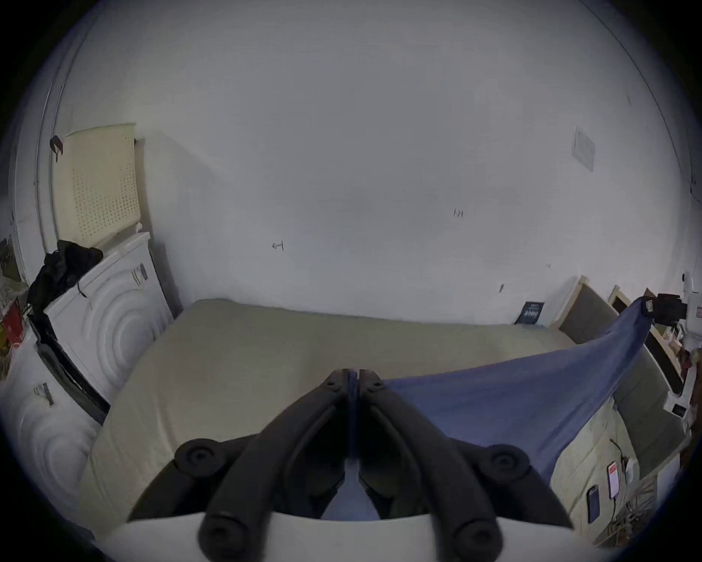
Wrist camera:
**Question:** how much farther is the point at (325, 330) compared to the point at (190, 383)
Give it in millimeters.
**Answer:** ~305 mm

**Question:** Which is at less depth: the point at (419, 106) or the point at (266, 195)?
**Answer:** the point at (419, 106)

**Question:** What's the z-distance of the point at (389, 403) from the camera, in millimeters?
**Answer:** ~78 mm

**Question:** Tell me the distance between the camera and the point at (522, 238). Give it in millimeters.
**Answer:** ~702 mm

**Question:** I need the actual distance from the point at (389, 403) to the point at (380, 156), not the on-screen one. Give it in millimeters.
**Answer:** ~694 mm

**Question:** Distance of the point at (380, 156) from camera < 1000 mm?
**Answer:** yes

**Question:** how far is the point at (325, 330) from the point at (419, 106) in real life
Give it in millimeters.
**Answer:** ~853 mm

